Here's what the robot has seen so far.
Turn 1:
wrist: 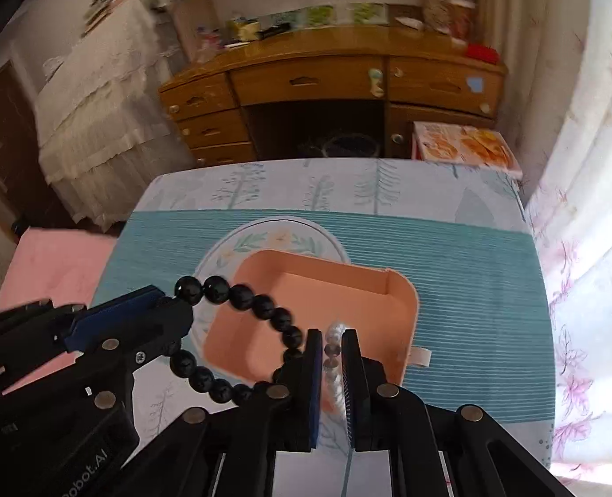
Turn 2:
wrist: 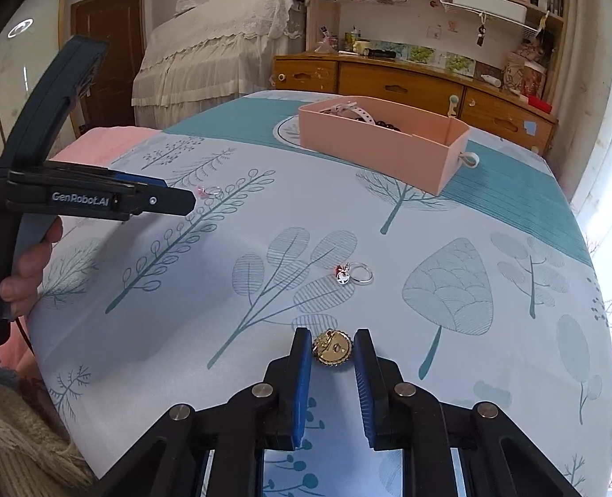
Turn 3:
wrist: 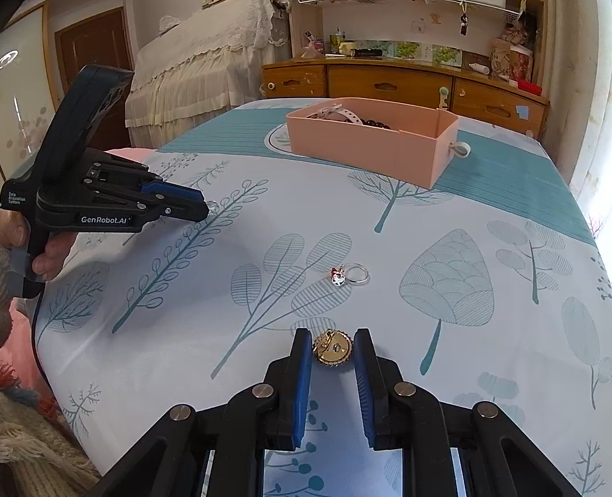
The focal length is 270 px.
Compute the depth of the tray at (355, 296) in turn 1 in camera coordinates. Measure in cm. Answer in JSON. {"result_cm": 29.5}
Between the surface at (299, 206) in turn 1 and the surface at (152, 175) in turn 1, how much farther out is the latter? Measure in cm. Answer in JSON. {"result_cm": 71.1}
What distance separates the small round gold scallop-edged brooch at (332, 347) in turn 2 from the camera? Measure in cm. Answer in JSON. {"result_cm": 12.0}
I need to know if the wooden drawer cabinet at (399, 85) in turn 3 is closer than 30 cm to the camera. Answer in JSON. {"result": false}
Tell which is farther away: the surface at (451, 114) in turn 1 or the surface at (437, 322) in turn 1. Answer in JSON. {"result": "surface at (451, 114) in turn 1"}
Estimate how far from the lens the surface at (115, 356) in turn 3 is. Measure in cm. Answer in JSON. {"result_cm": 13.3}
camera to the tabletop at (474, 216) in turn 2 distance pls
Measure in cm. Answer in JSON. {"result_cm": 20.3}
